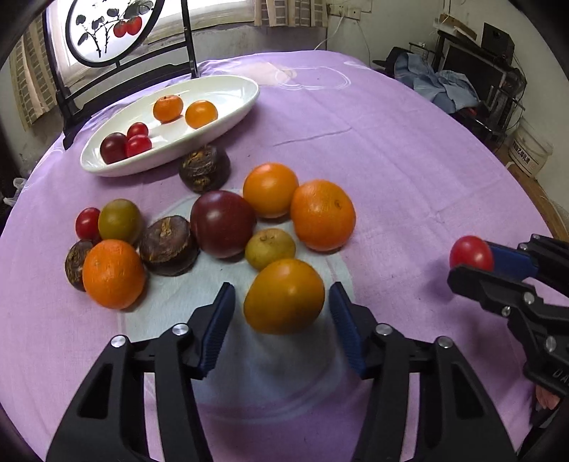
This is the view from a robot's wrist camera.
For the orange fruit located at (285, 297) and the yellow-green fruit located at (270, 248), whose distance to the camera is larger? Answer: The yellow-green fruit
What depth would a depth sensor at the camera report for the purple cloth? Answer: 196 mm
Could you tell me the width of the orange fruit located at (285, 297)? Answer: 34 mm
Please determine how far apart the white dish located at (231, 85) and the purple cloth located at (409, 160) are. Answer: 273 mm
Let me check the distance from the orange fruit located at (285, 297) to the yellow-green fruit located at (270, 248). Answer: 33 mm
